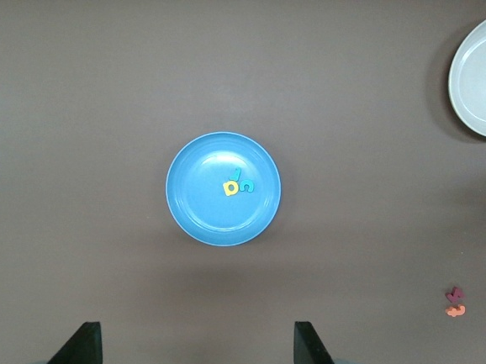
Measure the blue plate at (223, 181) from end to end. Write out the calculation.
Real size ≈ 19.6 cm
Endpoints: (166, 189), (280, 189)
Apparent size = 280 - 166 = 114 px
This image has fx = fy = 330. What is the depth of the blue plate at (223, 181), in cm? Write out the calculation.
Depth = focal length * real size / apparent size = 330 * 19.6 / 114 = 56.7 cm
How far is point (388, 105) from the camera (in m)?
0.55
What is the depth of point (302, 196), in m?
0.58
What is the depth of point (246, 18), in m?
0.54
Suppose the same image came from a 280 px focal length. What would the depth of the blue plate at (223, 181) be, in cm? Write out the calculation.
Depth = focal length * real size / apparent size = 280 * 19.6 / 114 = 48.1 cm
